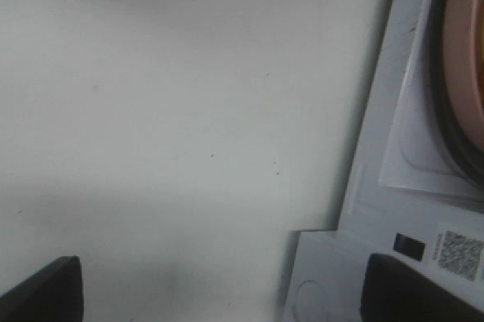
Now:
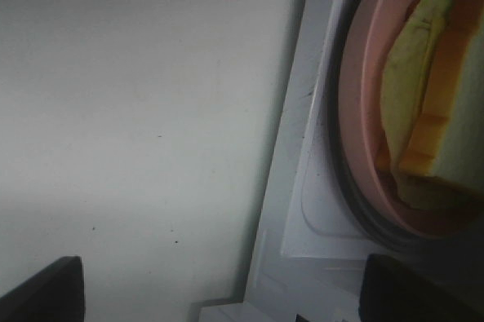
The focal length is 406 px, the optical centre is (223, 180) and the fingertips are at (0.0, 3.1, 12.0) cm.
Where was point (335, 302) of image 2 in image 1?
[440, 217]
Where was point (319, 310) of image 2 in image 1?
[421, 226]
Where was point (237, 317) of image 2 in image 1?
[335, 240]
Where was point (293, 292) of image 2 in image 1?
[393, 214]
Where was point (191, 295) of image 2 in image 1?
[289, 224]
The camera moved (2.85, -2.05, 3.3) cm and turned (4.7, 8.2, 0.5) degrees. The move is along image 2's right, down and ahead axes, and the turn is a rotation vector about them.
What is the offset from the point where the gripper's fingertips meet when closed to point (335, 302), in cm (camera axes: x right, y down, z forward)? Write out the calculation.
Match in image 1: (440, 217)
Lens distortion: small
Without the rotation = (440, 217) rotated by (-4.7, -8.2, -0.5) degrees = (372, 246)
Parallax in y = 246 − 302 = -56 px
Pixels from centre = 246 − 180 = 66 px
Depth = (focal length × move down − pixels from centre × move ahead) ÷ parallax = (406 × (-2.05) − 66 × 3.3) ÷ (-56) = (-832.3 − 217.8) ÷ (-56) = -1050.1 ÷ (-56) = 18.8 cm
Right of the camera = (x − centre x) × depth ÷ focal length = (335 − 223) × 18.8 ÷ 406 = 5.2 cm
Down from the camera = (y − centre y) × depth ÷ focal length = (302 − 180) × 18.8 ÷ 406 = 5.6 cm
From the fingertips = (right, down, depth) − fingertips = (5.2, 5.6, 18.8) − (0.0, 3.1, 12.0) = (5.2, 2.5, 6.8) cm
Between the fingers? no
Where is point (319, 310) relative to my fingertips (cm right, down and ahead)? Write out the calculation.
Match in image 1: (421, 226)
Lens distortion: small
Without the rotation = (421, 226) rotated by (-4.7, -8.2, -0.5) degrees = (356, 255)
Parallax in y = 255 − 310 = -55 px
Pixels from centre = 255 − 180 = 75 px
Depth = (focal length × move down − pixels from centre × move ahead) ÷ parallax = (406 × (-2.05) − 75 × 3.3) ÷ (-55) = (-832.3 − 247.5) ÷ (-55) = -1079.8 ÷ (-55) = 19.6 cm
Right of the camera = (x − centre x) × depth ÷ focal length = (319 − 223) × 19.6 ÷ 406 = 4.6 cm
Down from the camera = (y − centre y) × depth ÷ focal length = (310 − 180) × 19.6 ÷ 406 = 6.3 cm
From the fingertips = (right, down, depth) − fingertips = (4.6, 6.3, 19.6) − (0.0, 3.1, 12.0) = (4.6, 3.2, 7.6) cm
Between the fingers? no
